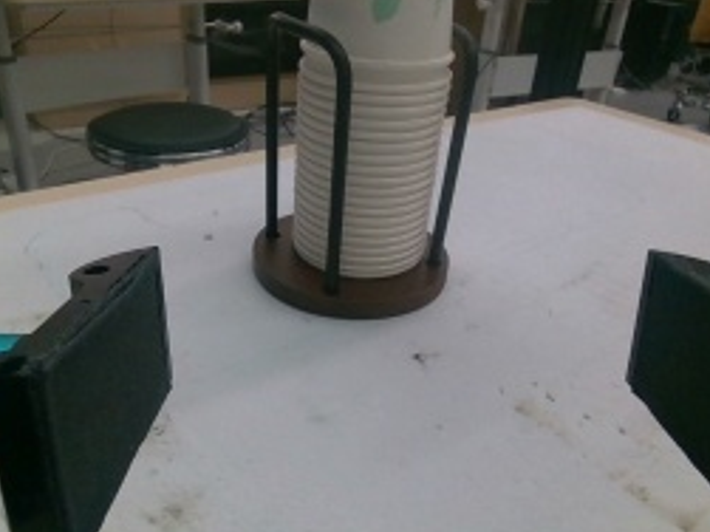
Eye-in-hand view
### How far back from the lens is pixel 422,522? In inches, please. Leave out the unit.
8.0

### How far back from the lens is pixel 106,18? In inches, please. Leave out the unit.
71.6

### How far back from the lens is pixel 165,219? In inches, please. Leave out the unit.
15.1

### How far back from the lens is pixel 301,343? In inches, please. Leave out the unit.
11.2

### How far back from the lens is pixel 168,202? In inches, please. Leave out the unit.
15.9

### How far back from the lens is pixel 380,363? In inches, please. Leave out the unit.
10.8

